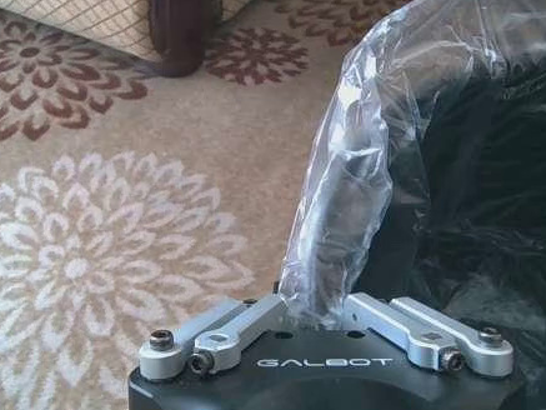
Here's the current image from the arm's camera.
> Of the surface at (200, 189) and the surface at (213, 53), which one is farther from the camera?
(A) the surface at (213, 53) (B) the surface at (200, 189)
(A)
> How far into the scene is the surface at (108, 98), counting from the camera?
(A) 368.2 centimetres (B) 180.4 centimetres (C) 88.4 centimetres (D) 751.4 centimetres
(C)
> Range to the surface at (168, 115)?
(A) 85.2 centimetres (B) 40.7 centimetres
(A)
> What's the depth of the surface at (310, 105) in this frame?
(A) 87.8 centimetres (B) 48.3 centimetres
(A)
> Give me the depth of the surface at (253, 161).
(A) 224.8 centimetres (B) 111.0 centimetres (C) 158.0 centimetres (D) 78.0 centimetres
(D)
> How far from the camera would you say the surface at (282, 179) is?
(A) 75.6 centimetres (B) 37.1 centimetres (C) 9.0 centimetres (D) 18.2 centimetres
(A)
> Estimate the real-world distance between the surface at (168, 115) and the surface at (200, 189).
(A) 27.4 centimetres (B) 13.0 centimetres (C) 18.8 centimetres
(C)
> Please give distance of the surface at (282, 179) from the surface at (213, 53).
(A) 27.0 centimetres (B) 53.6 centimetres (C) 19.2 centimetres (D) 38.1 centimetres
(D)
